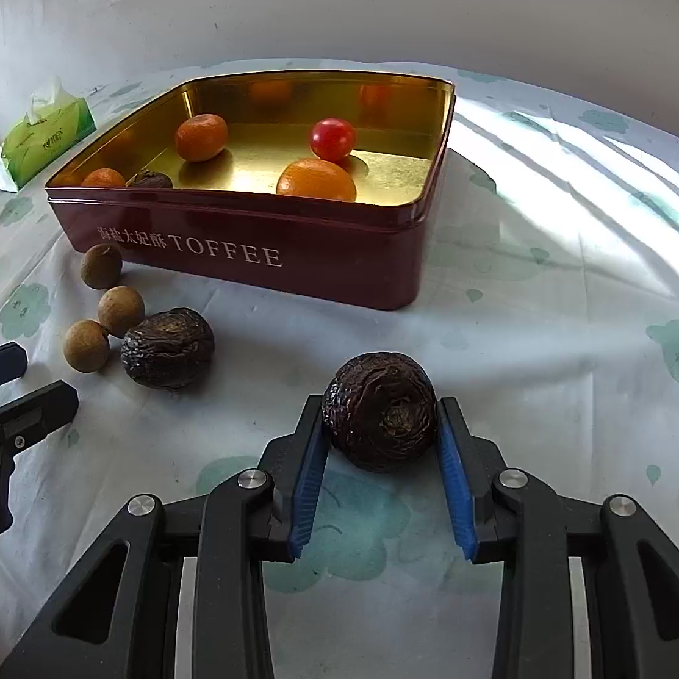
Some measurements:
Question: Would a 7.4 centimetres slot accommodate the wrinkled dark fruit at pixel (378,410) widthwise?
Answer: Yes

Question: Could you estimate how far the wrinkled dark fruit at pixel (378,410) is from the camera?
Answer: ~10.5 centimetres

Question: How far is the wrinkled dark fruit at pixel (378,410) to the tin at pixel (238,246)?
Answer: ~9.4 centimetres

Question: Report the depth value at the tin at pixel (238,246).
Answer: ~15.0 centimetres

